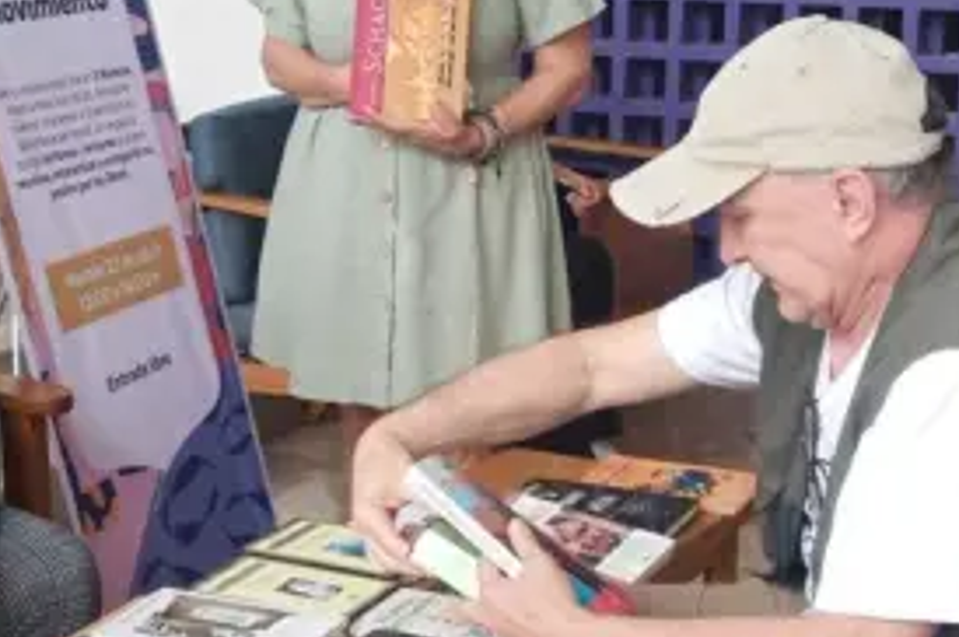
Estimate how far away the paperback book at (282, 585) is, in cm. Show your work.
Edge pixels: (196, 587), (393, 584)
Actual size ≈ 22.5 cm
Size in pixels = √((393 - 196)² + (587 - 584)²) = 197 px
Focal length ≈ 1880 px
Depth = focal length × actual size / size in pixels = 1880 × 22.5 / 197 = 214.7 cm
